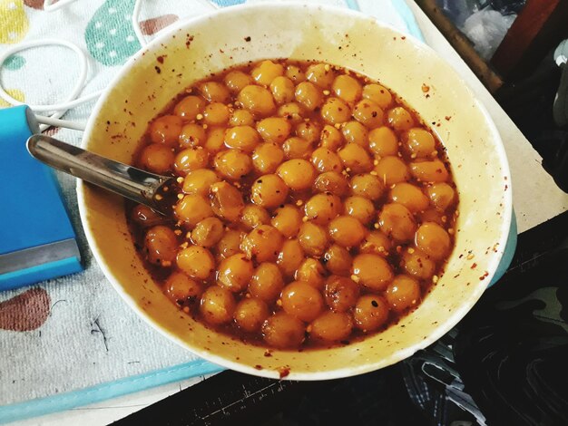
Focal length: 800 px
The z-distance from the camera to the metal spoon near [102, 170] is 43.8 cm.
